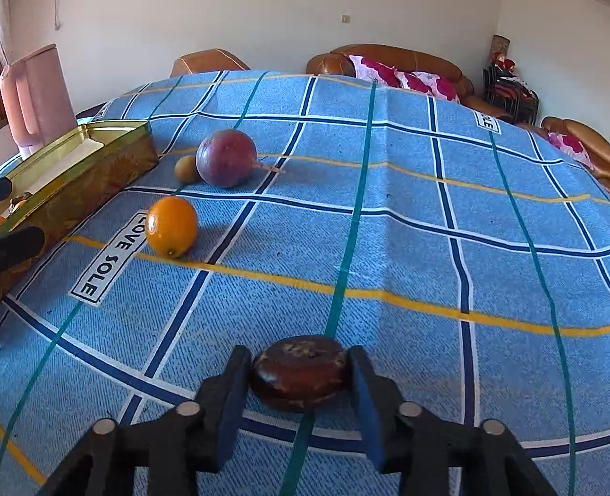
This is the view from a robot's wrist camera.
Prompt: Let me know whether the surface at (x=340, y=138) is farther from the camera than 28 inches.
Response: no

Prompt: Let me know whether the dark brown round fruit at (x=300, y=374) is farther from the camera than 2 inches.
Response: yes

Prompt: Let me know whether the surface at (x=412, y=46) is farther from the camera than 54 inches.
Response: yes

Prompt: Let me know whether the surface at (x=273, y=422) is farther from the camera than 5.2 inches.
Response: no

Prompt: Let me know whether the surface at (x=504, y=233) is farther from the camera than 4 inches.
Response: yes

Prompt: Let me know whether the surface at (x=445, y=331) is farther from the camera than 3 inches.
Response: yes

